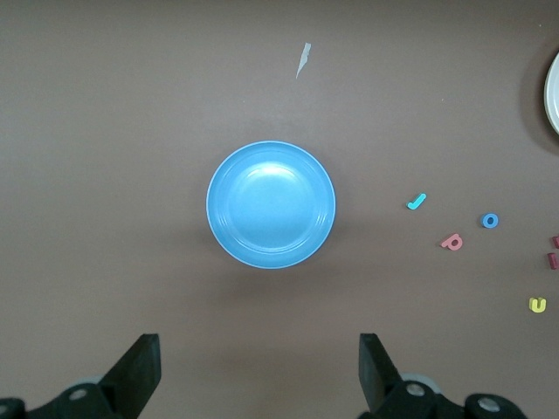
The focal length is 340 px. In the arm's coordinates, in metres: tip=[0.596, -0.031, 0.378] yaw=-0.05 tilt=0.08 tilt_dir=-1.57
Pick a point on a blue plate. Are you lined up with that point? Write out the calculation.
Blue plate: pixel (271, 202)
Spot straight below the gripper: (274, 212)
Error right in the image ≈ -0.006 m
Error up in the image ≈ 0.016 m
Image right, in the arm's axes = (cos(yaw), sin(yaw)) = (cos(-0.05), sin(-0.05)) = (0.999, -0.050)
Image up, in the arm's axes = (-sin(yaw), cos(yaw)) = (0.050, 0.999)
Move = error right × image right + error up × image up = -0.006 × (0.999, -0.050) + 0.016 × (0.050, 0.999) = (-0.005, 0.016) m
Target = tip + move = (0.596, -0.031) + (-0.005, 0.016) = (0.591, -0.015) m
Distance to move = √((-0.005)² + 0.016²) = 0.017 m
Lined up (within 0.02 m)? 0.017 < 0.02, so yes
